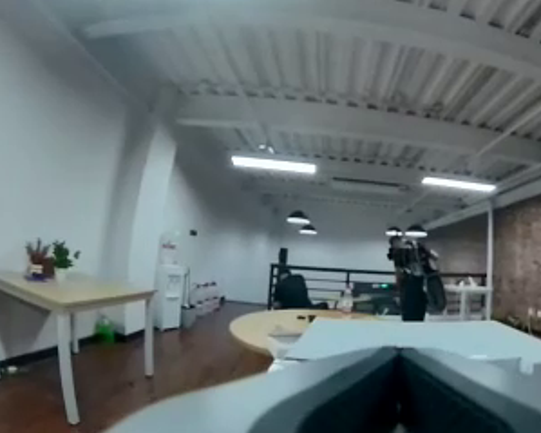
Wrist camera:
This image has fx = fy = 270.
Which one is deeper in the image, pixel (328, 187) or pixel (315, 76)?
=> pixel (328, 187)
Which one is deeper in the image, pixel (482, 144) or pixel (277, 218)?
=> pixel (277, 218)
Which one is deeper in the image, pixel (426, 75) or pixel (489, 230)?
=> pixel (489, 230)
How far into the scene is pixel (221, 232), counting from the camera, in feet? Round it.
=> around 18 feet
